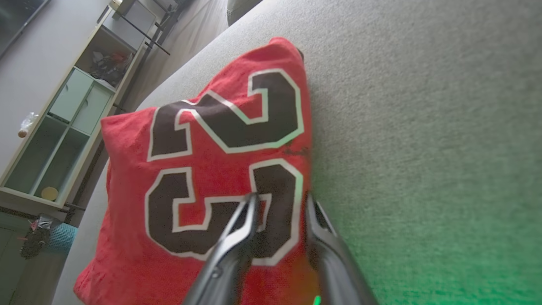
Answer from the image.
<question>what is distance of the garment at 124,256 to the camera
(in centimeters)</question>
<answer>12.5 centimeters</answer>
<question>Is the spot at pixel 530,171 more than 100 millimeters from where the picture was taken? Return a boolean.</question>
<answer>false</answer>
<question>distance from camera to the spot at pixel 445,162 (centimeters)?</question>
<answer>8.1 centimeters</answer>
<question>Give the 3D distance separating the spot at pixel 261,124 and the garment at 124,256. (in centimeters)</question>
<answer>10.1 centimeters</answer>
